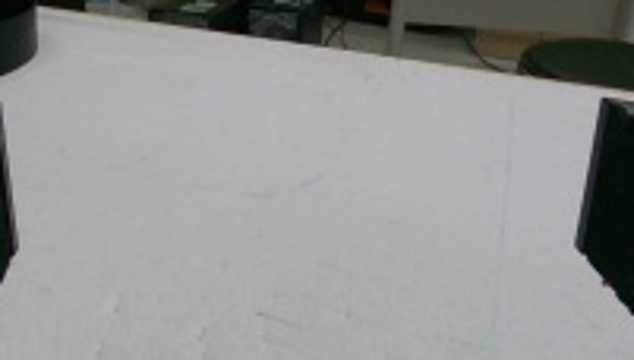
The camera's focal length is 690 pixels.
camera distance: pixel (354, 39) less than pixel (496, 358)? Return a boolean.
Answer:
False
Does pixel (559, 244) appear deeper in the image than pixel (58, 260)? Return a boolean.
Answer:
True
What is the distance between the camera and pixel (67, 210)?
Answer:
24.8 cm
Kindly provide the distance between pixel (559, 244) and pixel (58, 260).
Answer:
17.3 cm
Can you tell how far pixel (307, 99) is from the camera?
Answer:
36.6 cm
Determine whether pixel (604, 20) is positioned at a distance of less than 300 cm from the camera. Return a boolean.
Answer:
True
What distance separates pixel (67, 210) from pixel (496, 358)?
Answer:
15.3 cm
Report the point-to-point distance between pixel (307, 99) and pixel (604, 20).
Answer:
169.3 cm
